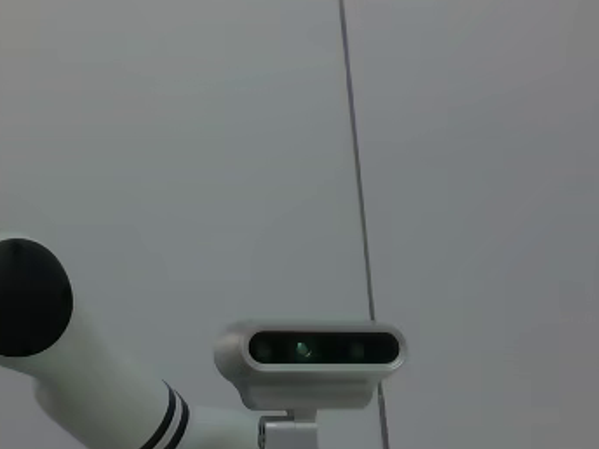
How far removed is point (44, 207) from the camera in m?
0.91

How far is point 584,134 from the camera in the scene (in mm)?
924

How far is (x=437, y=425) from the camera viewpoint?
2.955 ft

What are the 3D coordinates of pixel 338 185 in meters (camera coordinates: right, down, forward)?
(0.034, -0.034, 0.921)

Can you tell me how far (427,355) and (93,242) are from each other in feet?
1.00

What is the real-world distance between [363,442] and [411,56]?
33.8 centimetres

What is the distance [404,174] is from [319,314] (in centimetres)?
14.2

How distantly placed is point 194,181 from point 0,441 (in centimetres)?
27.7

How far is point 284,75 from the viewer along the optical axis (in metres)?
0.93

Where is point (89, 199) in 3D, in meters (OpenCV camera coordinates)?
(-0.183, -0.022, 0.909)

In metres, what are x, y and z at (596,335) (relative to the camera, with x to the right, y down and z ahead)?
(0.249, 0.093, 0.905)

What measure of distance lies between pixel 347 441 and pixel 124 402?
0.35 metres

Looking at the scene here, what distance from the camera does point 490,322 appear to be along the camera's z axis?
35.72 inches

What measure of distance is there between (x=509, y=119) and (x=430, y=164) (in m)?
0.08

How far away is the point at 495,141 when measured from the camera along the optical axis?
924mm

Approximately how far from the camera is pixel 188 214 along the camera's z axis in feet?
3.00

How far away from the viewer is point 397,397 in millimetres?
903

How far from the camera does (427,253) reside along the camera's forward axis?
3.001ft
